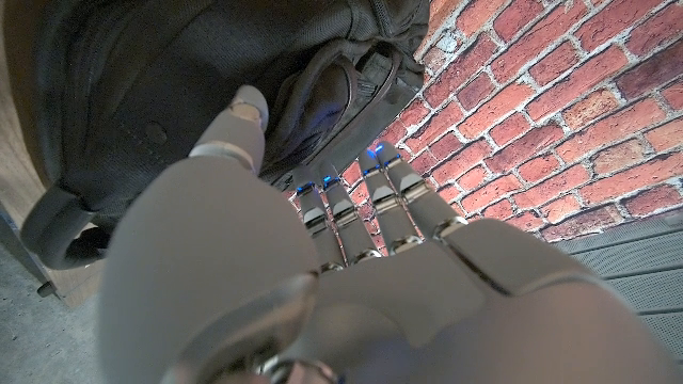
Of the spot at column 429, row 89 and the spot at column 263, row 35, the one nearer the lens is the spot at column 263, row 35.
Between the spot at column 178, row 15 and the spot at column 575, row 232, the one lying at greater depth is the spot at column 575, row 232.
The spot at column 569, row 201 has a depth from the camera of six hundred eighty-one millimetres.
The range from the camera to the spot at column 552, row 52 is five hundred forty-nine millimetres.
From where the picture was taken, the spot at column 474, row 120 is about six hundred eighty-one millimetres away.
